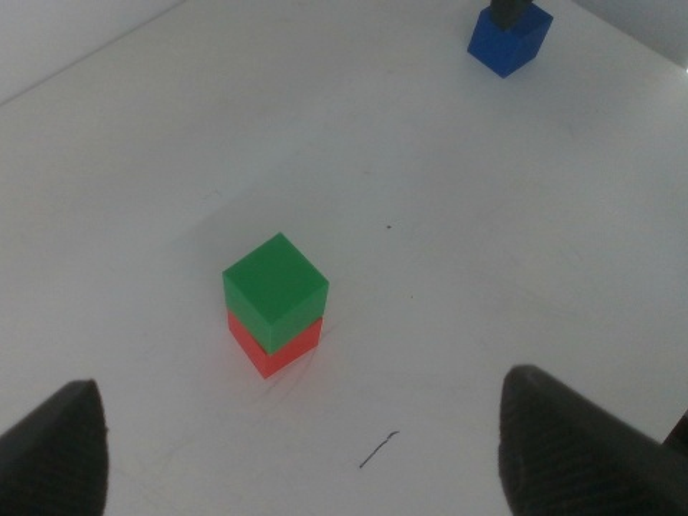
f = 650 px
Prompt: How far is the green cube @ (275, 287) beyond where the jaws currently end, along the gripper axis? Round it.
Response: 28 cm

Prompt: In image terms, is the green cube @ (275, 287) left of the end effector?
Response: Yes

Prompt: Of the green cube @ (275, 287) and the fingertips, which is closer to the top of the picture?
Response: The green cube @ (275, 287)

